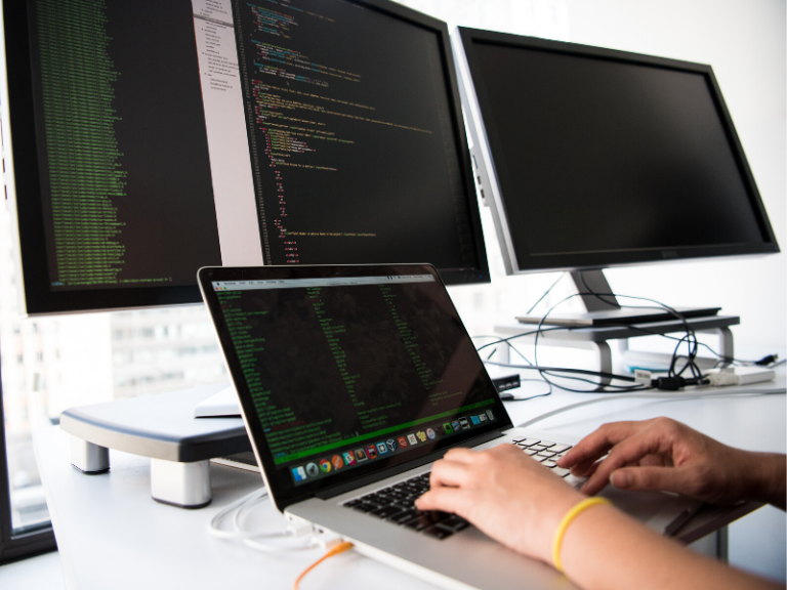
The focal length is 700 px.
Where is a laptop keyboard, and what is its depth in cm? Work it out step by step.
Location: (417, 486)
Opposite edges: (351, 508), (569, 447)
Span in the image = √((569 - 351)² + (508 - 447)²) = 226 px
Physical span ≈ 20.1 cm
Depth = focal length × physical span / span in the image = 700 × 20.1 / 226 = 62.3 cm
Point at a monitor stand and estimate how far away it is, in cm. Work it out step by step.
Location: (611, 307)
Opposite edges: (516, 318), (719, 309)
Span in the image = √((719 - 516)² + (318 - 309)²) = 203 px
Physical span ≈ 35.7 cm
Depth = focal length × physical span / span in the image = 700 × 35.7 / 203 = 123.1 cm
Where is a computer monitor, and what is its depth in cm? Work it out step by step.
Location: (605, 157)
Opposite edges: (463, 89), (777, 246)
Span in the image = √((777 - 463)² + (246 - 89)²) = 351 px
Physical span ≈ 60.2 cm
Depth = focal length × physical span / span in the image = 700 × 60.2 / 351 = 120.1 cm
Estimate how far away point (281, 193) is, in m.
0.860
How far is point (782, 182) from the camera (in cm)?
156.8
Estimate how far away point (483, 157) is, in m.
1.105
